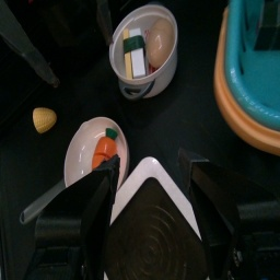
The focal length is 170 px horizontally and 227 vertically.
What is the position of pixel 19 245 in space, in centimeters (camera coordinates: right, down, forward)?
(-21.8, 14.3, 30.5)

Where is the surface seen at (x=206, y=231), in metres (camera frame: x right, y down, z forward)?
(0.040, 0.042, 0.105)

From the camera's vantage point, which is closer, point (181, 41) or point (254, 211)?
point (254, 211)

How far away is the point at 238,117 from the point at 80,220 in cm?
13.2

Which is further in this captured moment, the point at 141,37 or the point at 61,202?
the point at 141,37

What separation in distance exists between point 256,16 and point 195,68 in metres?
0.11

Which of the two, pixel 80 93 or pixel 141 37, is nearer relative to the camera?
pixel 141 37

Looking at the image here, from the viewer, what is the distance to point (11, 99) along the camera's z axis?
42.0 centimetres

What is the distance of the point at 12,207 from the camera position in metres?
0.34

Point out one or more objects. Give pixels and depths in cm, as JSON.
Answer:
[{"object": "grey bowl", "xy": [145, 49], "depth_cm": 27.3}]

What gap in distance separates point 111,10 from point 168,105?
226 millimetres

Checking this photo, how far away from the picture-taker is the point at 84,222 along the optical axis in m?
0.07

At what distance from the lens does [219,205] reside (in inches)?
3.35

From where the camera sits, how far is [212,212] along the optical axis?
0.364 ft

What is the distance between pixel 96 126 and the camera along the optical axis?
30.5cm

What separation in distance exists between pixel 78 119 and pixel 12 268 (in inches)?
8.89

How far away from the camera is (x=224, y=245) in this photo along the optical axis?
0.10 m

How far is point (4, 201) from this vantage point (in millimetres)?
347
